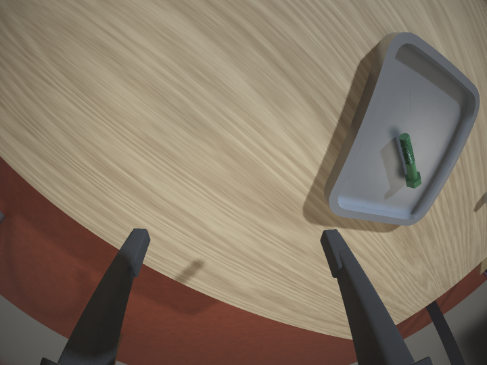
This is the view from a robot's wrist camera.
Could you tell me how far to the left or right the bolt is from the fingers?
Answer:
Right: 120 millimetres
Relative to the TCP, is the spot at (32, 88) off to the right? (yes/no)
Answer:
No
How far left or right should I steer the arm to line up with the tray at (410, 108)?
Answer:
Right: 116 millimetres
Is 64 millimetres more than the distance from the fingertips to the spot at (72, 19)? (yes/no)
Answer:
No
How far is the bolt in front of your fingers, counting only the direction they point?
Answer:
46 millimetres
